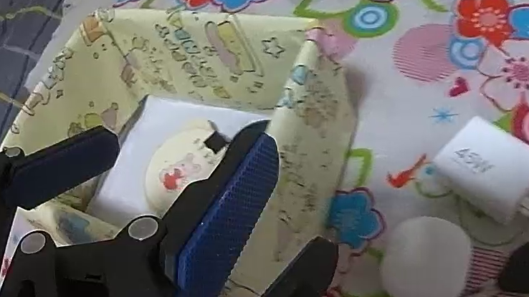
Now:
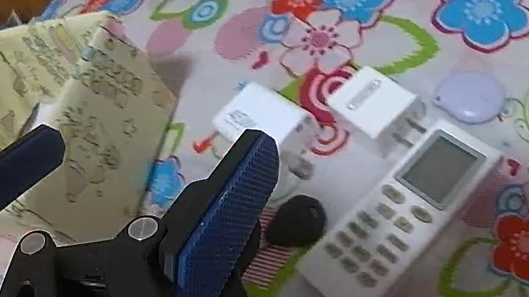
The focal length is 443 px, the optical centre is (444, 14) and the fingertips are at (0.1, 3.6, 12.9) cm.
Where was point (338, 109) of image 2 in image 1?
out of view
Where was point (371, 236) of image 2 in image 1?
out of view
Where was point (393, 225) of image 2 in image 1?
out of view
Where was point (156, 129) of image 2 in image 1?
[340, 156]
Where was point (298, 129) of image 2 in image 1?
out of view
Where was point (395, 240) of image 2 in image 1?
out of view
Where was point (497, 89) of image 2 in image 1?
out of view
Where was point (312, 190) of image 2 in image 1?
out of view
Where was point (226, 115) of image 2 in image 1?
[453, 153]
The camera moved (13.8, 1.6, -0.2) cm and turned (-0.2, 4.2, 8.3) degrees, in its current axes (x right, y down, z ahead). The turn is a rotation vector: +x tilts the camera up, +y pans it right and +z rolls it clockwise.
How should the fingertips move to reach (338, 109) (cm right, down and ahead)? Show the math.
Same point in image 1: out of view, so can't triangulate
Depth by eye: about 25.6 cm
Right of the camera: about -6.4 cm
Down from the camera: about 5.7 cm
Offset = (right, down, depth) - fingertips = (-6.4, 5.7, 25.6) - (0.1, 3.6, 12.9) = (-6.5, 2.1, 12.7) cm
Between the fingers? no
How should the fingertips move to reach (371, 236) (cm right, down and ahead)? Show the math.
Same point in image 1: out of view, so can't triangulate
Depth by eye: about 20.0 cm
Right of the camera: about -3.7 cm
Down from the camera: about 11.1 cm
Offset = (right, down, depth) - fingertips = (-3.7, 11.1, 20.0) - (0.1, 3.6, 12.9) = (-3.8, 7.5, 7.1) cm
Between the fingers? no
